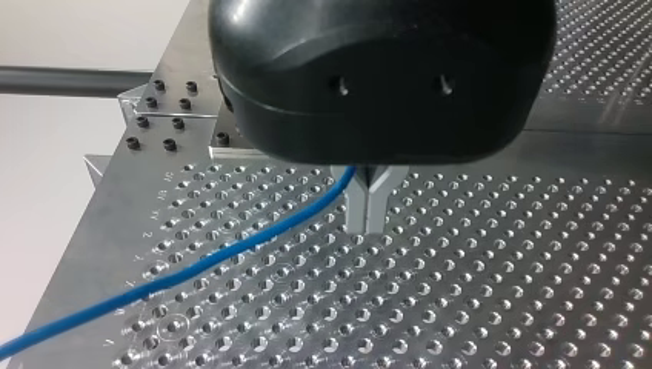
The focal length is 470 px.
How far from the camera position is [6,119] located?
454 mm

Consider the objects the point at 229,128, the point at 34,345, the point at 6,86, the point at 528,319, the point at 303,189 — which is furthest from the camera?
the point at 6,86

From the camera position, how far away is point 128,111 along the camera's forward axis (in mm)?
469

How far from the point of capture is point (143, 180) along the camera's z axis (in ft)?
1.163

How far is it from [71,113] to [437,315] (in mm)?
406

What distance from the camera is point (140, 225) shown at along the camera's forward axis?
32.3 centimetres

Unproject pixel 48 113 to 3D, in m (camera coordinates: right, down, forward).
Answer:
(-0.281, -0.086, 0.466)

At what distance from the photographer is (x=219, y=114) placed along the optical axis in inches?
16.23

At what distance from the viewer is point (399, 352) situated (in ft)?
0.872

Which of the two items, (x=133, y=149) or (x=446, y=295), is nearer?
(x=446, y=295)

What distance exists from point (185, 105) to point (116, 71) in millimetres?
147

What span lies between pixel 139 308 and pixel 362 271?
5.42 inches

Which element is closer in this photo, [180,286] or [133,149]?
[180,286]

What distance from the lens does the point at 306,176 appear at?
36.8 centimetres

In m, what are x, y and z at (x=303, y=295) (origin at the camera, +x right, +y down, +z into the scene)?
(-0.017, 0.060, 0.289)

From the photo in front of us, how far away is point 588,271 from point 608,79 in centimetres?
29.2

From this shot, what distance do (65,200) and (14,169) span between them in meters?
0.068

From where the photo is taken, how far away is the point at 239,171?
37.3cm

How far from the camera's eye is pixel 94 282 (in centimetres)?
28.8

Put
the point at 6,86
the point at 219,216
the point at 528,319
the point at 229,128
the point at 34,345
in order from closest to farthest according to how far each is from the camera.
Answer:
1. the point at 34,345
2. the point at 528,319
3. the point at 219,216
4. the point at 229,128
5. the point at 6,86

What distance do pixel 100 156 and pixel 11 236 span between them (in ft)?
0.301

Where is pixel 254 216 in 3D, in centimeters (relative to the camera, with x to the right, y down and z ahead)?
(-5.5, 1.2, 33.5)

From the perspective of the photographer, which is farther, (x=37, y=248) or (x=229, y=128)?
(x=229, y=128)
